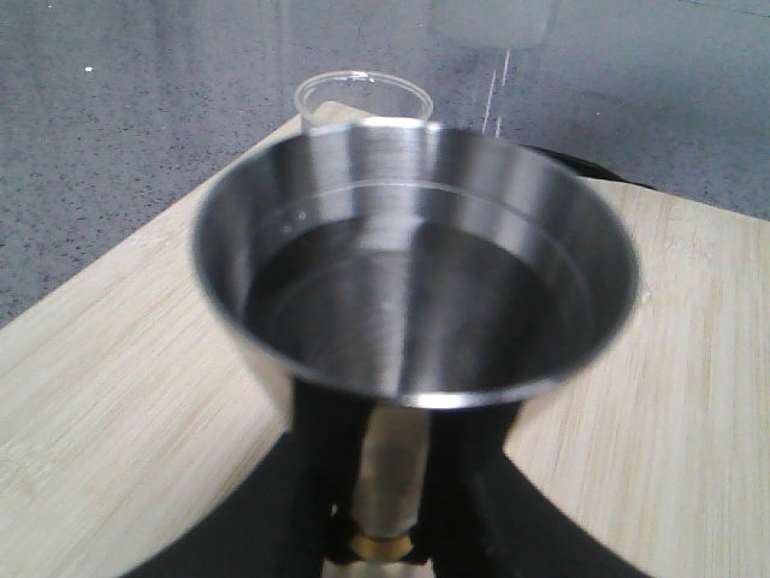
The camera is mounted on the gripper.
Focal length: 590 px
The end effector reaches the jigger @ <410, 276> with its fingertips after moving 5 mm right, 31 mm up and 4 mm forward.
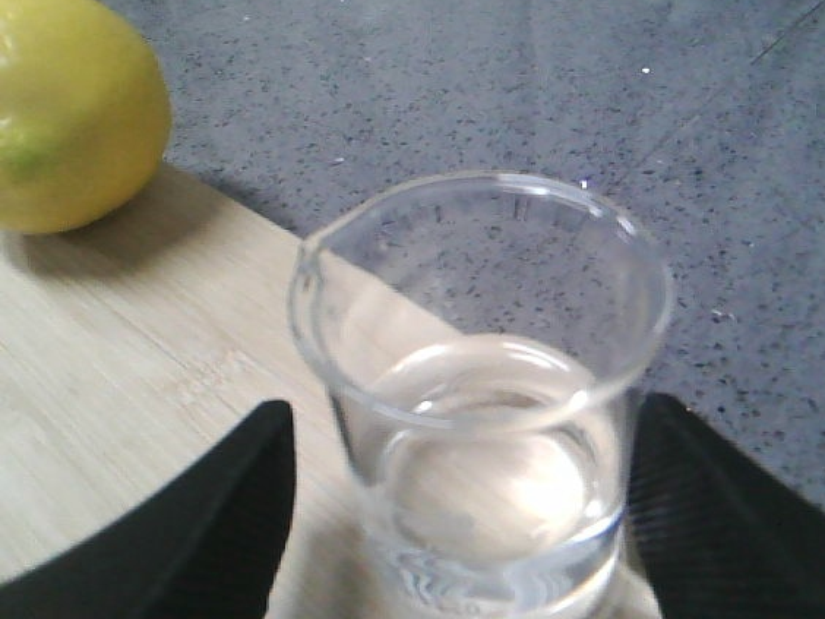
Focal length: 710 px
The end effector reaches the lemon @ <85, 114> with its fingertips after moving 92 mm left, 41 mm up and 76 mm forward.
